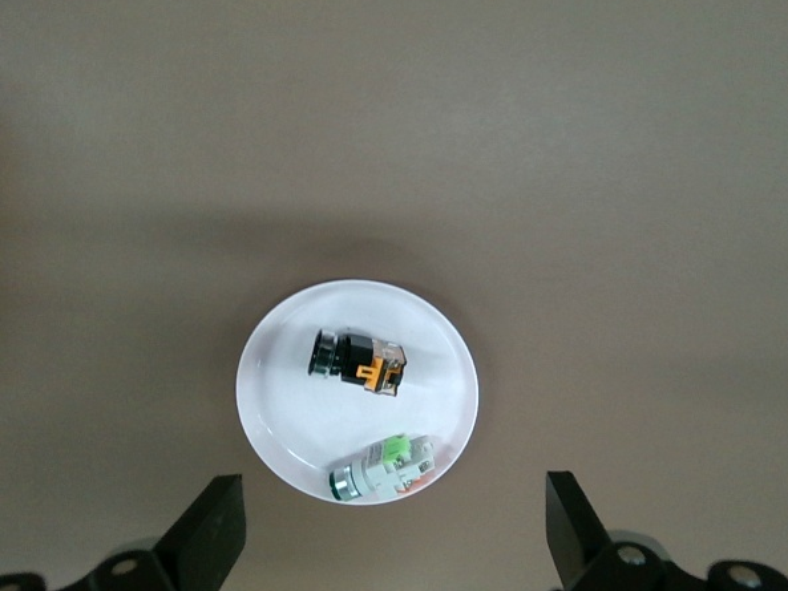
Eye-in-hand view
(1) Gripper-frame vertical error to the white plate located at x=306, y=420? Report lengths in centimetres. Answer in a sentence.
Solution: Shift 6.9 centimetres down.
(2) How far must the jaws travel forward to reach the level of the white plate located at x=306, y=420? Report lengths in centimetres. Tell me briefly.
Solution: 24.4 centimetres in the pointing direction.
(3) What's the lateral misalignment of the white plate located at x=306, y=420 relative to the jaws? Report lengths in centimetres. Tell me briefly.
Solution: 8.5 centimetres left, more or less.
